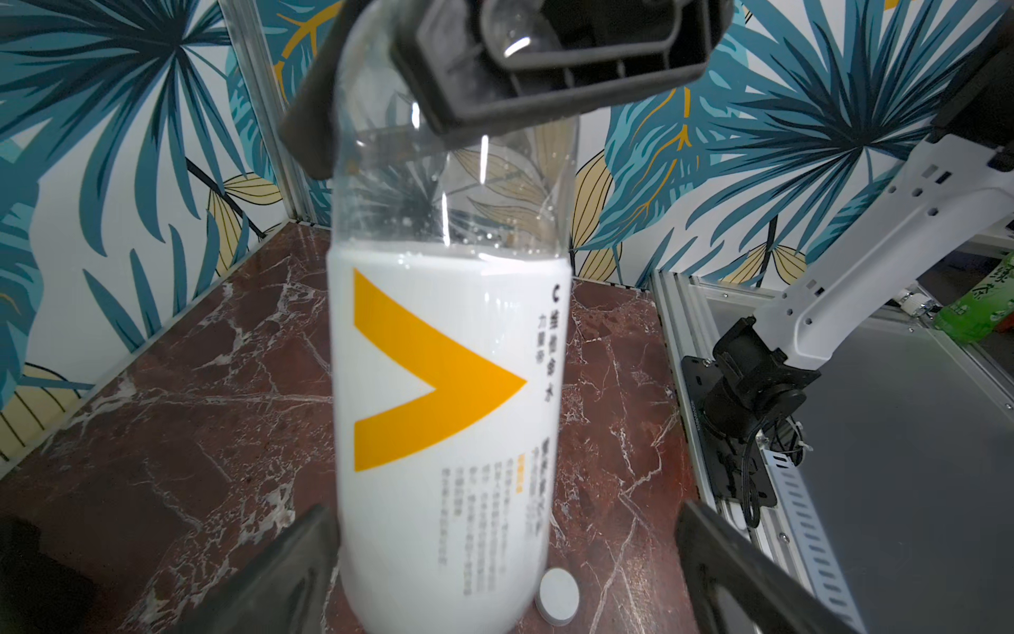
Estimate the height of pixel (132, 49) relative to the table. It's 26.8cm up.
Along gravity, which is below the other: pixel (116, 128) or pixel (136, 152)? Pixel (136, 152) is lower.
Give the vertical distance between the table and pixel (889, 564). Its height is 0.0cm.
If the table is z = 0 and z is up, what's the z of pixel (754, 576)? It's 32.7cm up.
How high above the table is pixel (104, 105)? Its height is 22.7cm.
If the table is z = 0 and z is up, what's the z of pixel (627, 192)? It's 14.0cm up.
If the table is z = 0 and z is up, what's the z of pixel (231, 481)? Its height is 0.0cm.
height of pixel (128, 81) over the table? Its height is 24.2cm.
